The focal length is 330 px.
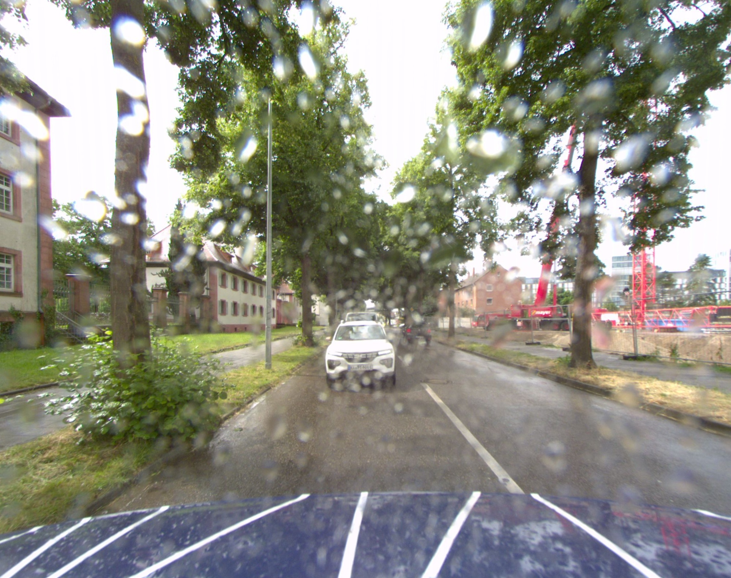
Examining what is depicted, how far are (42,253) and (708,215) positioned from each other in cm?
2412

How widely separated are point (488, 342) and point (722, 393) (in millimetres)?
15245

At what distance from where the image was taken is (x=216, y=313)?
3333cm

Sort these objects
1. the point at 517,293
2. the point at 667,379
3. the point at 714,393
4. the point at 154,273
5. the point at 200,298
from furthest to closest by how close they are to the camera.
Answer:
the point at 517,293, the point at 154,273, the point at 200,298, the point at 667,379, the point at 714,393

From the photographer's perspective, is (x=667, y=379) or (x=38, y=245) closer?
(x=667, y=379)

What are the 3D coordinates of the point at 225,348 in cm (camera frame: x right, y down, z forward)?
(-646, 281, 1511)

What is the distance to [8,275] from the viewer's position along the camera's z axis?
47.9 ft

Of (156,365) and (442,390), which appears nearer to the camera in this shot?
(156,365)

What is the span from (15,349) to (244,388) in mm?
14054

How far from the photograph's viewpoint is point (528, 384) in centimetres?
832

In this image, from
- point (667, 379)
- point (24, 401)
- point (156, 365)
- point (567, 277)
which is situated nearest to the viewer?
point (156, 365)

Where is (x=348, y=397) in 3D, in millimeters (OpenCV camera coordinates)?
(-367, 2338, 6949)

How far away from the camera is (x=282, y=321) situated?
2334 inches

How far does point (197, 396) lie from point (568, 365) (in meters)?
8.67

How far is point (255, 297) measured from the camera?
45312 mm

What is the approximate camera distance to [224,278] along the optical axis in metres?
36.1

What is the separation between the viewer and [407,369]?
10.5 m

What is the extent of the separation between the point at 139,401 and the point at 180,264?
1151 inches

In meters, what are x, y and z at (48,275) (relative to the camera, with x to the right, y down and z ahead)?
(-15.11, -0.59, 15.98)

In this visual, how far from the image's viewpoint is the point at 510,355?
516 inches

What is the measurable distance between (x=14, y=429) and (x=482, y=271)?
8009cm

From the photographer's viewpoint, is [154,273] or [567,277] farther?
[154,273]

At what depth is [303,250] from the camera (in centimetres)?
1655
